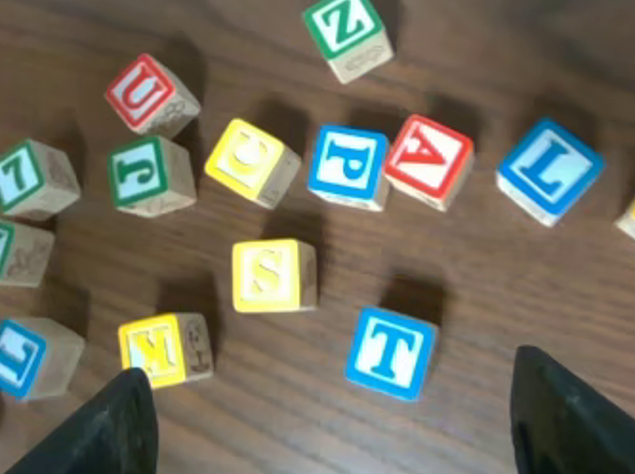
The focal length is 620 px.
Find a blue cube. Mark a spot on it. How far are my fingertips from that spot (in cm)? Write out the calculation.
Where the fingertips would meet: at (313, 414), depth ≈ 9.5 cm
Blue cube: at (552, 168), depth ≈ 24.6 cm
Forward = object depth - fingertip depth = 24.6 - 9.5 = 15.1 cm
Right of the fingertips ≈ 9.5 cm
Down from the fingertips ≈ -4.2 cm
Distance = √(forward² + right² + down²) = √(15.1² + 9.5² + (-4.2)²) = 18.3 cm
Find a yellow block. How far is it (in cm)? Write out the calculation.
Location: (246, 155)
Edges: (227, 187), (260, 130)
Size in pixels = √((260 - 227)² + (187 - 130)²) = 66 px
True size ≈ 3.1 cm
Depth = focal length · true size / size in pixels = 620 · 3.1 / 66 = 29.1 cm
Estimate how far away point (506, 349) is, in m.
0.266
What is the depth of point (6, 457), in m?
0.321
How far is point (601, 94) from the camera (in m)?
0.276
